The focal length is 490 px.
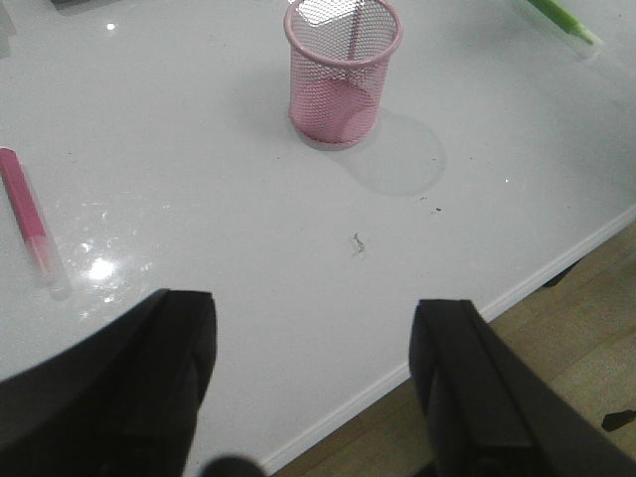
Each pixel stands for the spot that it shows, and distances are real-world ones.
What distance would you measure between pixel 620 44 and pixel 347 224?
380 mm

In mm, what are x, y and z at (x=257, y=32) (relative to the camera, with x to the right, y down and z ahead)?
(-63, -192, 508)

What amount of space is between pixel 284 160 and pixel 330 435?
0.22m

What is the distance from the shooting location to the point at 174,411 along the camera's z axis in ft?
0.26

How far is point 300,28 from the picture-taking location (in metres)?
0.39

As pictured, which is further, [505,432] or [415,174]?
[415,174]

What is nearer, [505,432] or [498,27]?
[505,432]

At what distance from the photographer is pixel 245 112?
0.45m

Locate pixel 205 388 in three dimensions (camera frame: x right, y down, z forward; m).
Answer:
(-0.025, 0.037, 0.108)

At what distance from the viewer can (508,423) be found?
7.8 cm

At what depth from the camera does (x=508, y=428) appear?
77 mm

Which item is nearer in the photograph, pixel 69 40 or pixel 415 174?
pixel 415 174

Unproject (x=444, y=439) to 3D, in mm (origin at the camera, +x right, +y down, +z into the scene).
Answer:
(23, 40, 89)

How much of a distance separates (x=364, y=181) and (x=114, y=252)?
0.679 ft

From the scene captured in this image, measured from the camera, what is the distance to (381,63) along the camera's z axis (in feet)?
1.21

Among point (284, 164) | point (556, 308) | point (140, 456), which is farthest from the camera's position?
point (556, 308)

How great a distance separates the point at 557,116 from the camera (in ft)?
1.54

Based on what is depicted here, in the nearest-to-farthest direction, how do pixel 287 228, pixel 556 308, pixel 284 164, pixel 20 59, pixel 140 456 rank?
pixel 140 456, pixel 287 228, pixel 284 164, pixel 20 59, pixel 556 308

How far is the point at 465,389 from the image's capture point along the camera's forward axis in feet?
0.28

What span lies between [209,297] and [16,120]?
1.356 feet

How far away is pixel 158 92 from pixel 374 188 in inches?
8.67

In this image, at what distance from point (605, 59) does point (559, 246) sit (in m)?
0.25

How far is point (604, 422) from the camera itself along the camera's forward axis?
1017 mm
